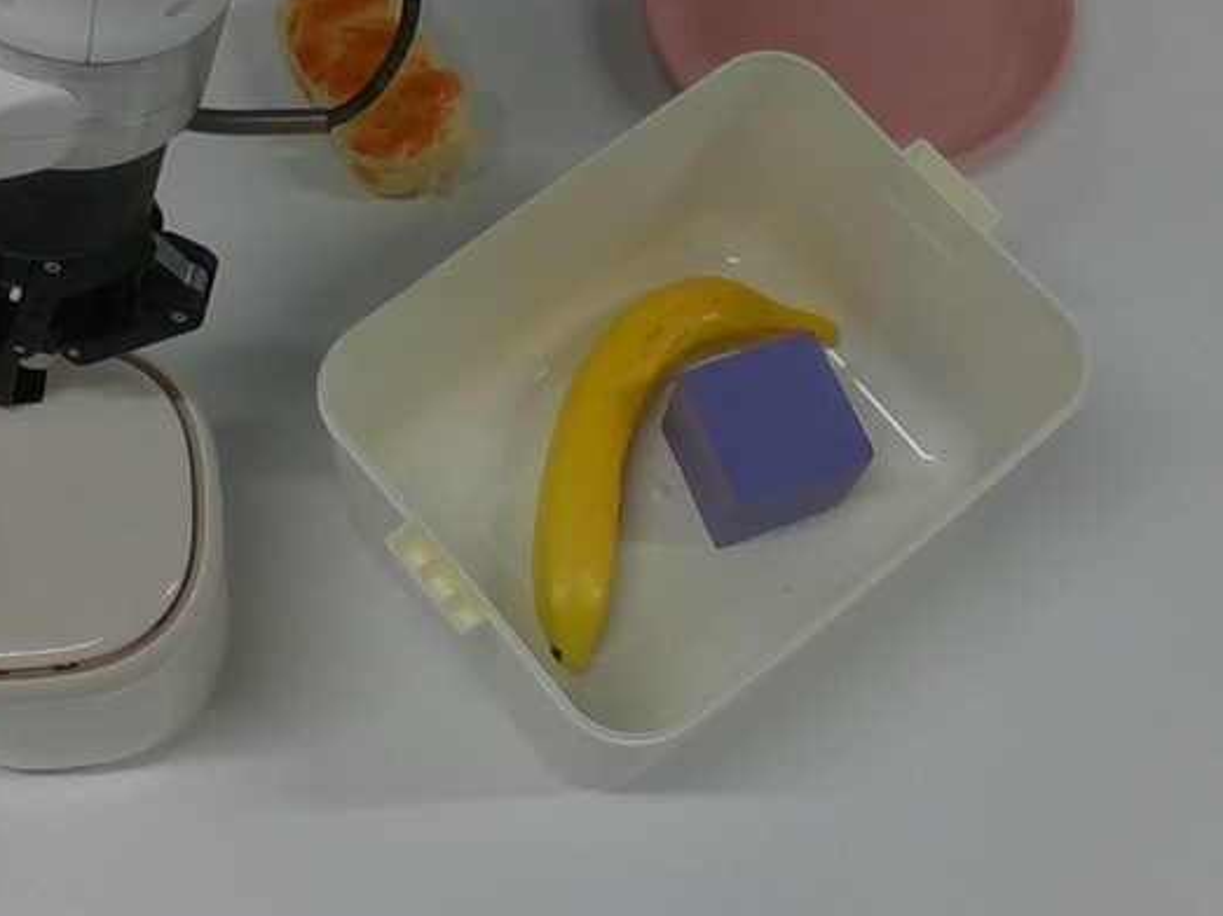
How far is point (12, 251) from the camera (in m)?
0.61
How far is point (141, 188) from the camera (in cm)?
61.2
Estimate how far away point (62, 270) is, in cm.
64.6
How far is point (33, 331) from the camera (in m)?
0.68
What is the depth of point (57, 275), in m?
0.65
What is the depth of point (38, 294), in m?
0.66
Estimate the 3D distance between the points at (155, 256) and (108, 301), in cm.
4.9
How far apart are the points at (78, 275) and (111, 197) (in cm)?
6.7
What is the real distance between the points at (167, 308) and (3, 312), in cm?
7.5
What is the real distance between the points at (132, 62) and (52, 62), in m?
0.02
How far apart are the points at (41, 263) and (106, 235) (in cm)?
2.1
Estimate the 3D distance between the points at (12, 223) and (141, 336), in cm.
9.2
